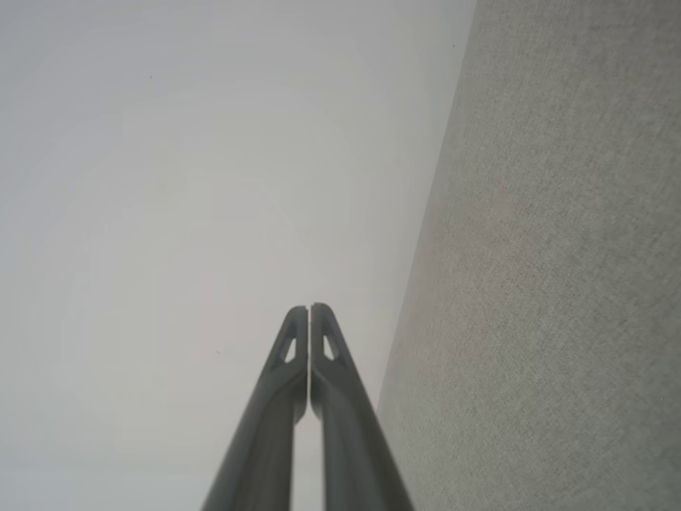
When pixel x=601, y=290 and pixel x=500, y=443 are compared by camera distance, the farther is pixel x=500, y=443.
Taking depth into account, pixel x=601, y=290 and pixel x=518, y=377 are 82mm apart.
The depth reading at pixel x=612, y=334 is 164mm.
